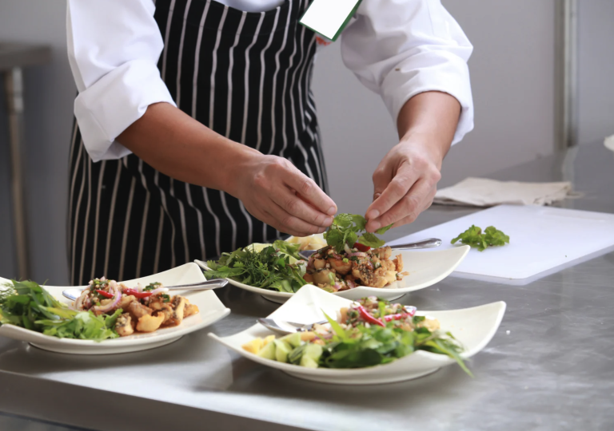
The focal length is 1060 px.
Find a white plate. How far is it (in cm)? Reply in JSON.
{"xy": [391, 372], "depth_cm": 94.4}
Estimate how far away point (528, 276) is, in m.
1.323
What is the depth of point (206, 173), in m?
1.373
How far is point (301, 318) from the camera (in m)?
1.083
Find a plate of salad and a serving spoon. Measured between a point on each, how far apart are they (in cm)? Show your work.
Plate of salad: at (367, 338), depth: about 94.0 cm
Serving spoon: at (178, 286), depth: about 117.5 cm
Gap in the image plane: about 19.9 cm
Depth gap = 117.5 - 94.0 = 23.5 cm
Distance = sqrt(gap in the image plane^2 + depth gap^2) = sqrt(19.9^2 + 23.5^2) = 30.8 cm
